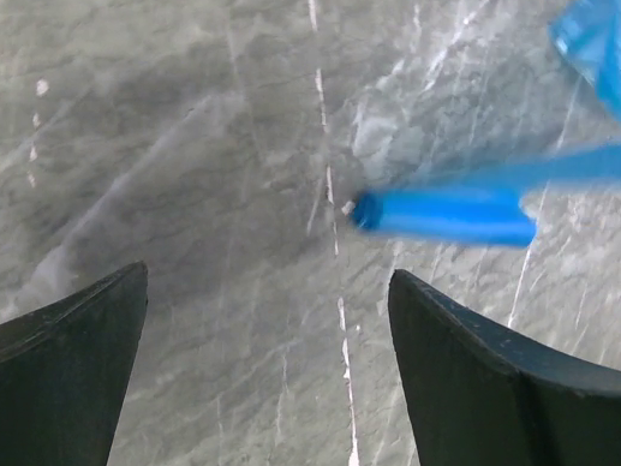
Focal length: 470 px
Align with the crinkled bag near [614, 31]: left or right?
=> right
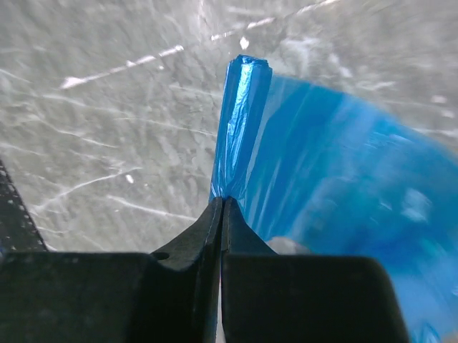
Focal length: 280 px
Align with the crinkled bag near [322, 171]: left or right?
=> right
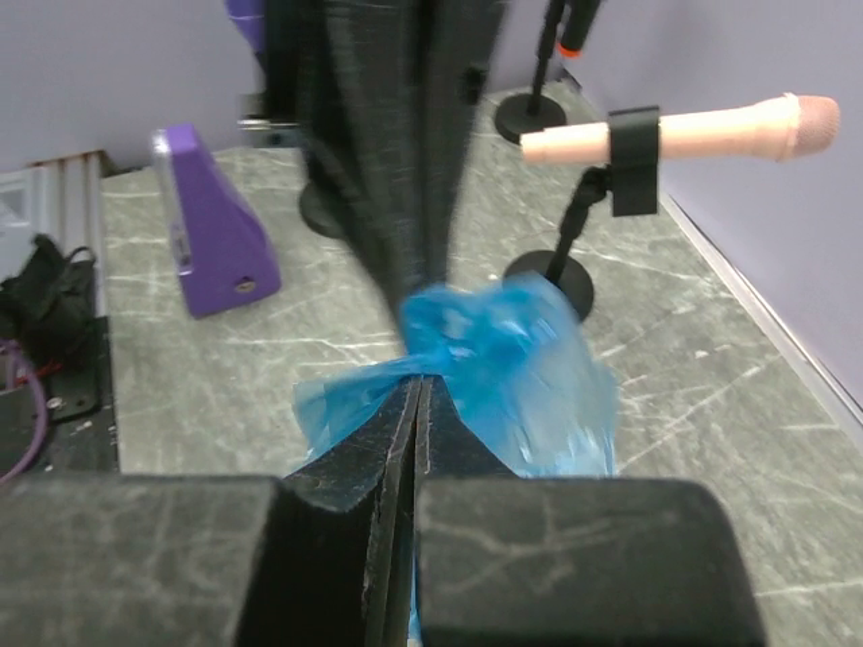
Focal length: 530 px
Align with the small stand near [630, 174]: left or right?
=> right
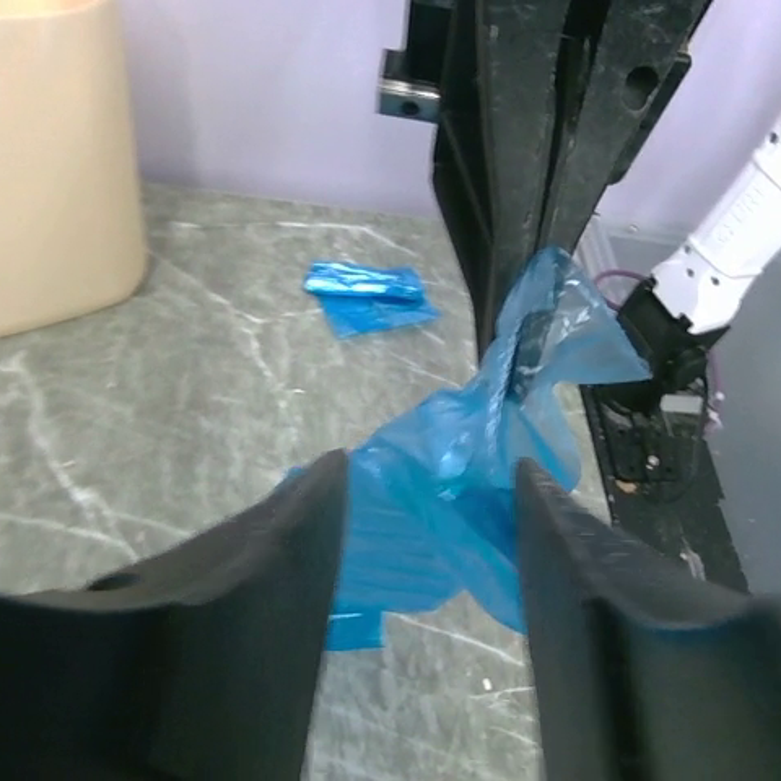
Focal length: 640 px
Align with the plain plastic trash bin near [39, 210]: left or right?
=> left
